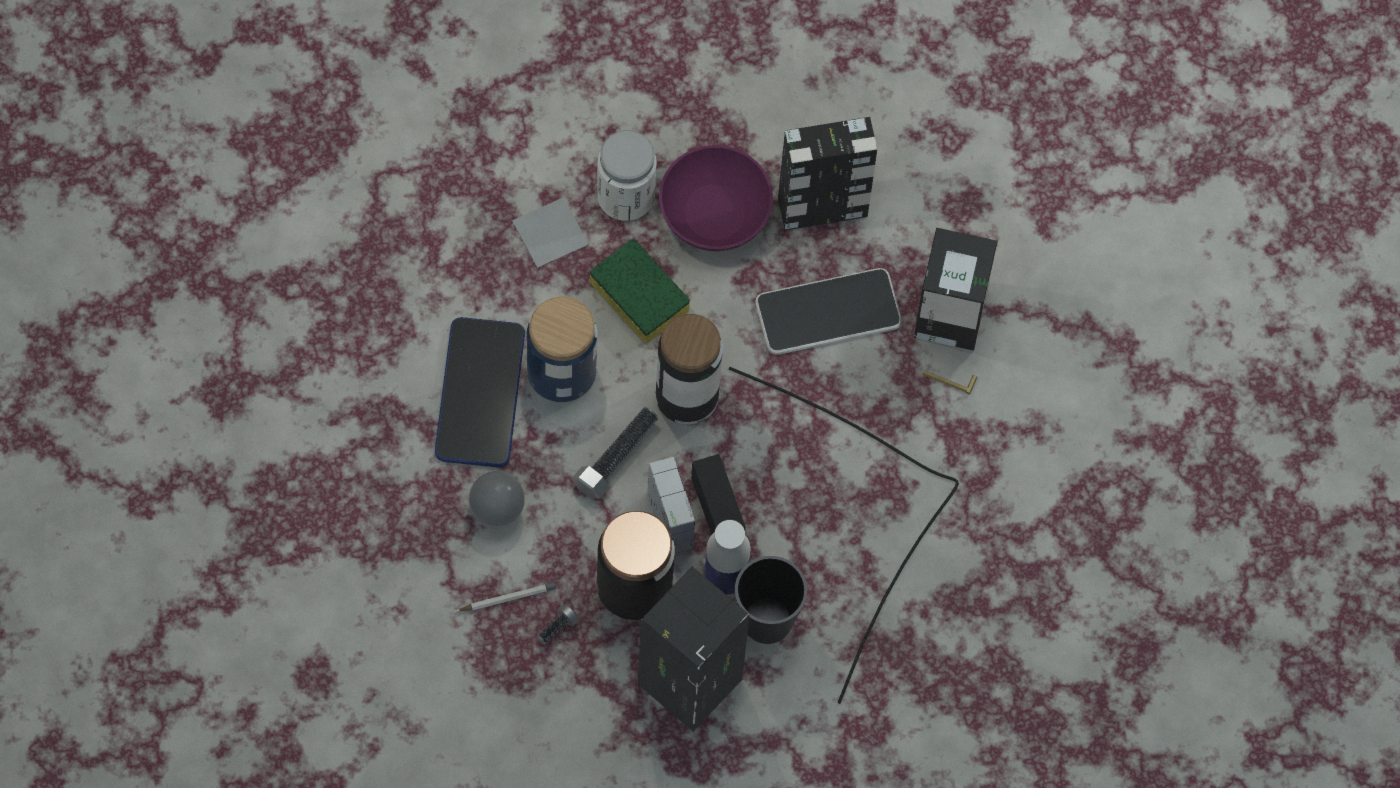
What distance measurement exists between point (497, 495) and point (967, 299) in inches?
20.16

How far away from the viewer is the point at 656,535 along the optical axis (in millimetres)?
5038

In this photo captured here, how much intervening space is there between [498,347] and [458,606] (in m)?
0.282

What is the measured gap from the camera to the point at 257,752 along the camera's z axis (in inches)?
199.69

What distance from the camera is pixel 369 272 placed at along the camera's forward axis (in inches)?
207.53

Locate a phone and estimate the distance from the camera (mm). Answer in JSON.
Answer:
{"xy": [480, 392], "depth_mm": 5215}

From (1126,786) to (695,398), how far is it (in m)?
0.581

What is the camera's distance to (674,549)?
5.054m

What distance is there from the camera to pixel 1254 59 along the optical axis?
5393 millimetres

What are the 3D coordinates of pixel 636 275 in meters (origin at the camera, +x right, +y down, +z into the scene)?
(-0.065, -0.122, 5.247)

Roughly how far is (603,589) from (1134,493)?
557 millimetres

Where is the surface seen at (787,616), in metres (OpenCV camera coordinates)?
(0.088, 0.224, 5.138)

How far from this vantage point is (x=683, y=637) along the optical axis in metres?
4.924

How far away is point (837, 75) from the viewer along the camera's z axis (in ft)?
17.623

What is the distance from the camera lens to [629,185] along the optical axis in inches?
205.50
